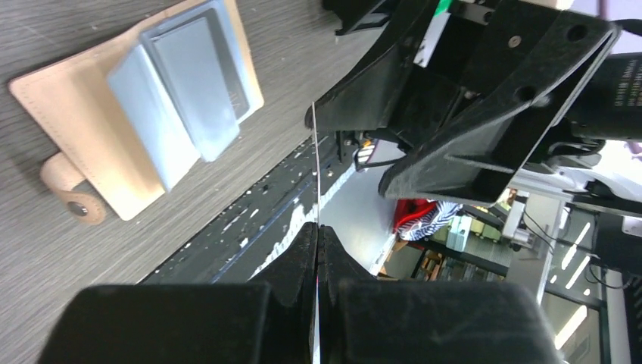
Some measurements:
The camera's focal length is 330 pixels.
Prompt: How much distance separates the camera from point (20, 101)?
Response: Estimated at 16.2 cm.

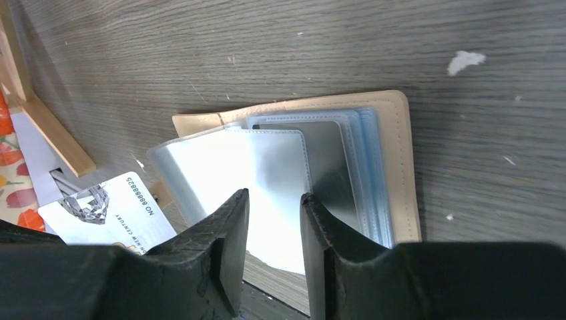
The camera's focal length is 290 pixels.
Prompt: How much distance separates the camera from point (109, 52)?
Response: Estimated at 22.1 cm.

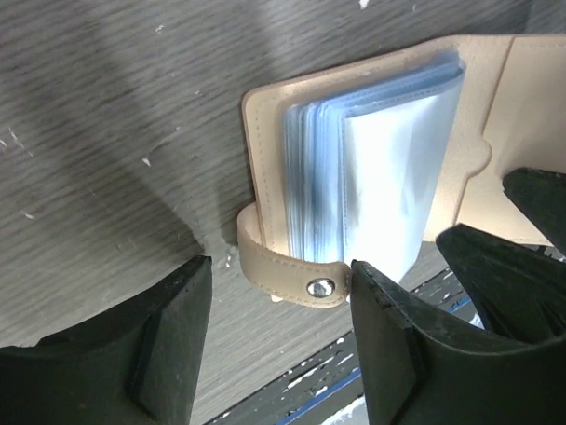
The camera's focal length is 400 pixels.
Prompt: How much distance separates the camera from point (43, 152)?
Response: Estimated at 10.1 cm.

